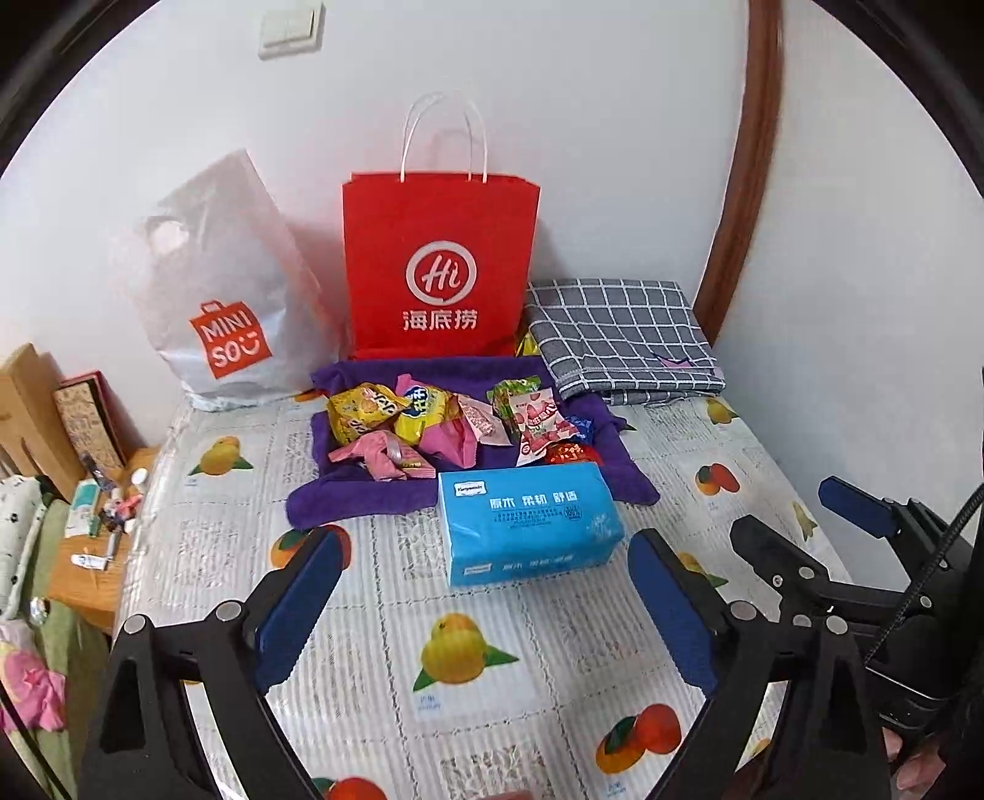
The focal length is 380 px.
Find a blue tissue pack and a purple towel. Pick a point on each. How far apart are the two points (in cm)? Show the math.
Blue tissue pack: at (529, 523), depth ~ 30.1 cm
Purple towel: at (350, 498), depth ~ 33.7 cm
Gap in the image plane ~ 16.3 cm
Depth gap = 33.7 - 30.1 = 3.6 cm
Distance = sqrt(gap in the image plane**2 + depth gap**2) = sqrt(16.3**2 + 3.6**2) = 16.7 cm
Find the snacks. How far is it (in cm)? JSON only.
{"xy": [443, 424], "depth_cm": 39.6}
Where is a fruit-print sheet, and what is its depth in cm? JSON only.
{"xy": [467, 671], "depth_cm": 25.6}
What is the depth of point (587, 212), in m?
0.535
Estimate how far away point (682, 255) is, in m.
0.623
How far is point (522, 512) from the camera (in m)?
0.307
